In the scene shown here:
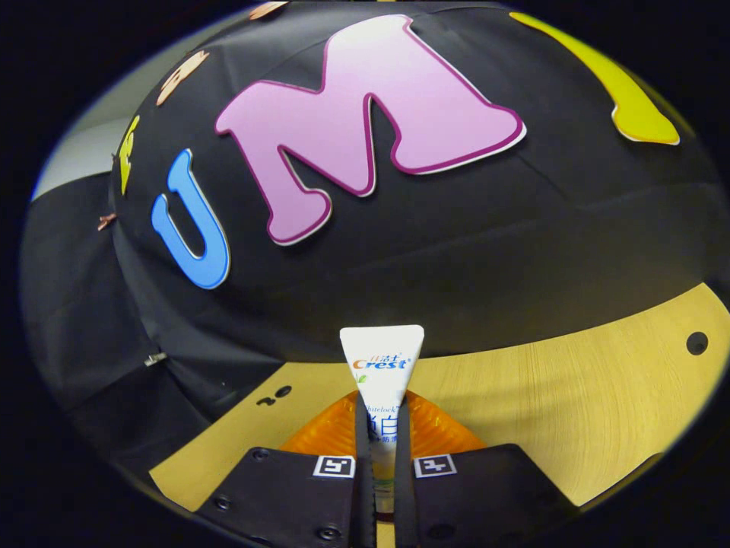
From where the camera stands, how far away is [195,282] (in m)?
0.526

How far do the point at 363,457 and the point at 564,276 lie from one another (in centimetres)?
31.2

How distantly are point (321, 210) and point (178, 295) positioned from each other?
26.30 inches

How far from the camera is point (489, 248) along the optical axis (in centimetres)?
25.8

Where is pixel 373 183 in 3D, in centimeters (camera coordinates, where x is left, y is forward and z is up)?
(-0.9, 26.8, 12.0)

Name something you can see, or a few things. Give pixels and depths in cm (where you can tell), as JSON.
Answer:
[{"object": "table", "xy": [576, 403]}, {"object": "toothpaste tube", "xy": [382, 364], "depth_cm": 12.2}]

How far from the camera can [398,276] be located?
0.329m

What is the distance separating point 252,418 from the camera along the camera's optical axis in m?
0.466

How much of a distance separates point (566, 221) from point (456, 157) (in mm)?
149

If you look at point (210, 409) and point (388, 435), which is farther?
point (210, 409)

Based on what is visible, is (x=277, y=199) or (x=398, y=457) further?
(x=277, y=199)

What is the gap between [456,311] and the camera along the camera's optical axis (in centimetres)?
32.9

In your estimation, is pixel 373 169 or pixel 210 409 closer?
pixel 373 169

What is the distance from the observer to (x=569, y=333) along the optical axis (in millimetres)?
270

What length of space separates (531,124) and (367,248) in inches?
10.67

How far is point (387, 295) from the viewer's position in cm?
35.7

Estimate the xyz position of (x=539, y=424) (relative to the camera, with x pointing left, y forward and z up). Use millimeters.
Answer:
(-196, 172, -194)

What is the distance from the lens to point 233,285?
0.489m
